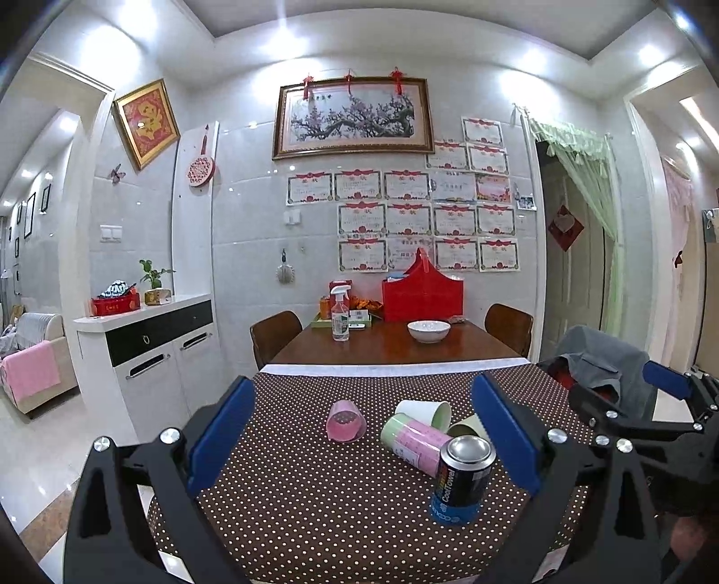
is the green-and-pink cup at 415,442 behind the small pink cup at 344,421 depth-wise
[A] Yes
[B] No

[B] No

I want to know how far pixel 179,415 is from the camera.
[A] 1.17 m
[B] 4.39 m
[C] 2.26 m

[A] 1.17 m

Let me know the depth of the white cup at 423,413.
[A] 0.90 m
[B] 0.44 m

[B] 0.44 m

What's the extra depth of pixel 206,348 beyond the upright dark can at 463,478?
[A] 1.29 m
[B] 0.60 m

[A] 1.29 m

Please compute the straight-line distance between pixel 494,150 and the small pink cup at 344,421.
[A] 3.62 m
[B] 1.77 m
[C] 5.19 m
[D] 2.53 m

[B] 1.77 m

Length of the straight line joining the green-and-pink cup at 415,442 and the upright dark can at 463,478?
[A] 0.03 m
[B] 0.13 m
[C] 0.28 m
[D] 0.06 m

[B] 0.13 m

